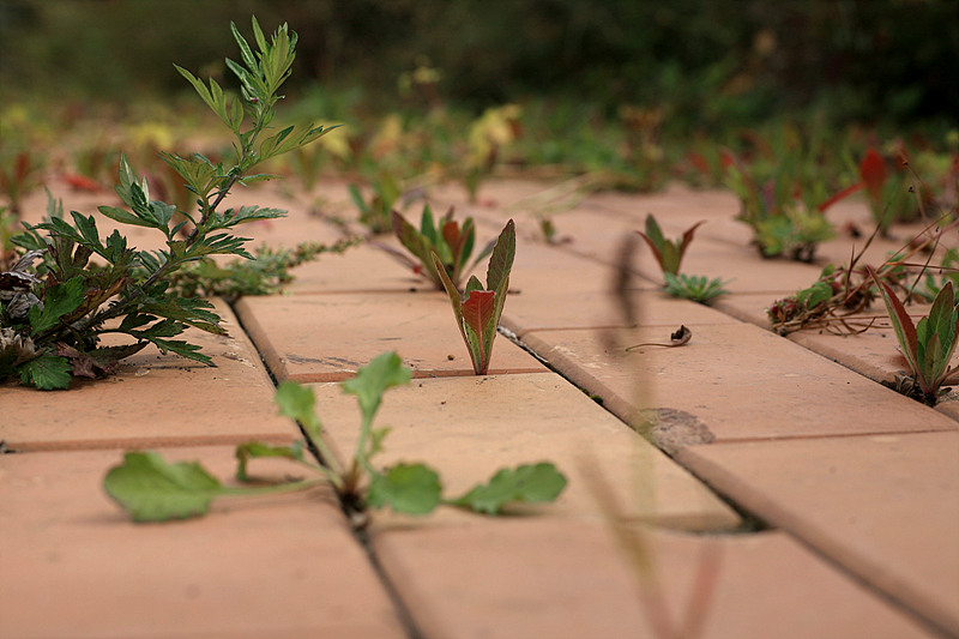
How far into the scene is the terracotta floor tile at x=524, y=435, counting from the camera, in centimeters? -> The depth is 51.9 centimetres.
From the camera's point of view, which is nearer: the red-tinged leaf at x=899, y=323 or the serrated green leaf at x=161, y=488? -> The serrated green leaf is nearer the lens.
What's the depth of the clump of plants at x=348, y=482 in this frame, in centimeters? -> About 45.8 centimetres from the camera.
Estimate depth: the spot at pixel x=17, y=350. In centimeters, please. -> That's 56.3 centimetres.
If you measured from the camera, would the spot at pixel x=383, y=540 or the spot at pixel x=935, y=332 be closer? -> the spot at pixel x=383, y=540
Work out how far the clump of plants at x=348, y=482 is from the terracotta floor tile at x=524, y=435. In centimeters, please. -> They're about 8.1 centimetres apart.
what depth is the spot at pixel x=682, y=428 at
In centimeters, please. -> I'd estimate 52.8 centimetres.
